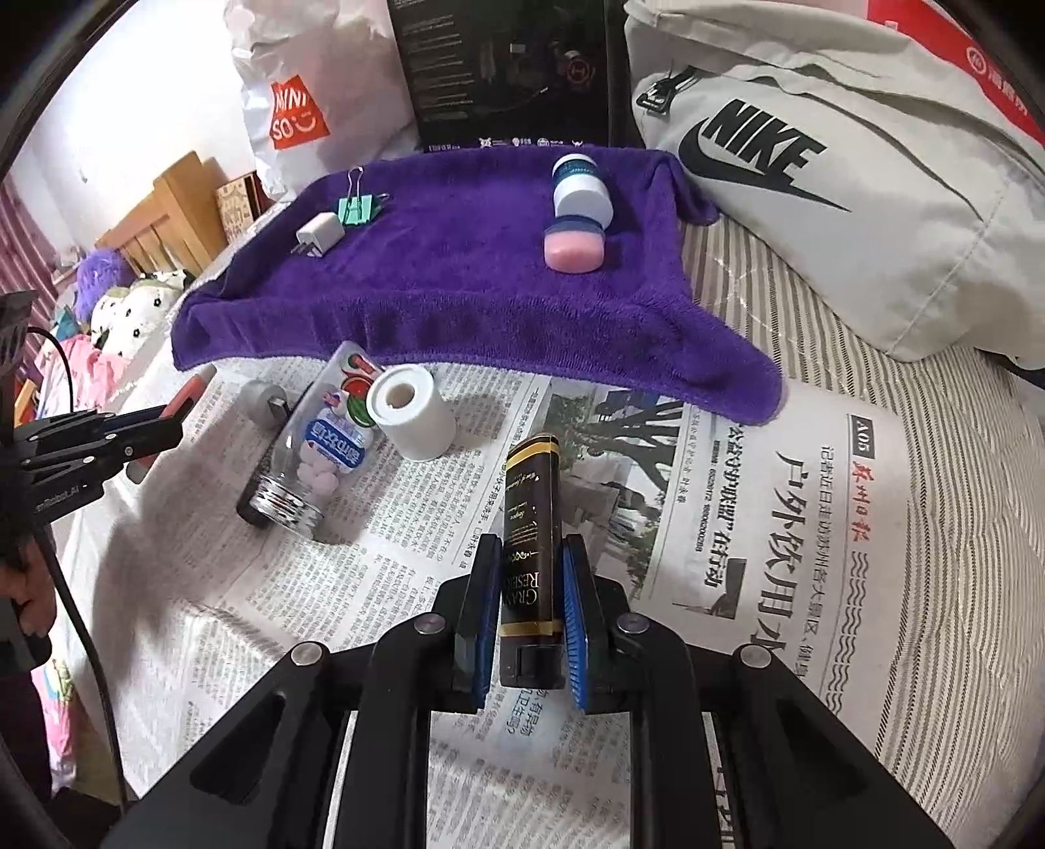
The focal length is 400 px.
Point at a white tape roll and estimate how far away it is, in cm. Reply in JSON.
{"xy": [408, 408], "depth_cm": 14.4}
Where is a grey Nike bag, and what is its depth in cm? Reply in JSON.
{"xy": [821, 166], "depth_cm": 13.9}
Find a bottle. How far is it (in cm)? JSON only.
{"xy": [332, 434], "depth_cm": 14.5}
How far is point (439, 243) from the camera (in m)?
0.247
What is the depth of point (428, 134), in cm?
33.4
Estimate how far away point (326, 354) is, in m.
0.201
